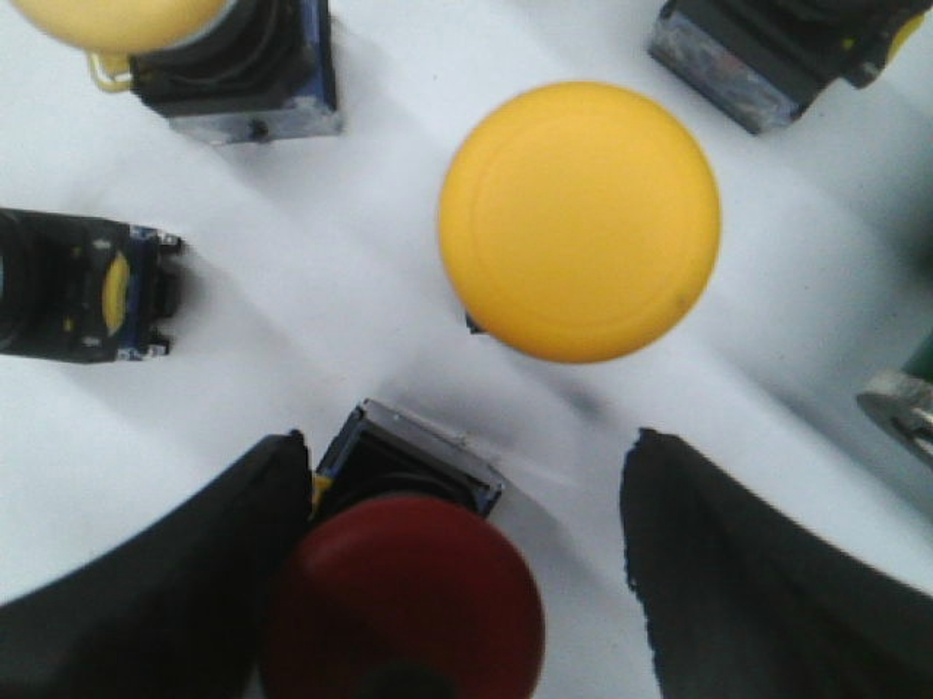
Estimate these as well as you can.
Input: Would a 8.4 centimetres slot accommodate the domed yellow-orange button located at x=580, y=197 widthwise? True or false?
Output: True.
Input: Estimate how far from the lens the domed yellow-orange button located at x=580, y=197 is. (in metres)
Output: Around 0.095 metres.
